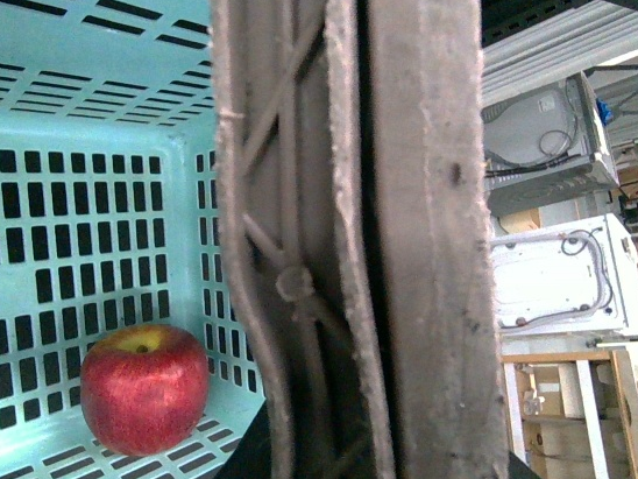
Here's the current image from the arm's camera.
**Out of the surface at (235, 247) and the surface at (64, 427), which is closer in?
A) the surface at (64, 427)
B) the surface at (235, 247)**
B

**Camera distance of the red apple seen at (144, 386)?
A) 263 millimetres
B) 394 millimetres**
A

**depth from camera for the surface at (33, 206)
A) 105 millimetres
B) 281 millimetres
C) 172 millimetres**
B

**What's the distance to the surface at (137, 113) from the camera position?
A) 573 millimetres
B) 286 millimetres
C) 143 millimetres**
B

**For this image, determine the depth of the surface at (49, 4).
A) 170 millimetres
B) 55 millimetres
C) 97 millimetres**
A

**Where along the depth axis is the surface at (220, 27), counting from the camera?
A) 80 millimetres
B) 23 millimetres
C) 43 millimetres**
A

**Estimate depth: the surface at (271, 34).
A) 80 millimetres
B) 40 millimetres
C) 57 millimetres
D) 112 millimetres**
A

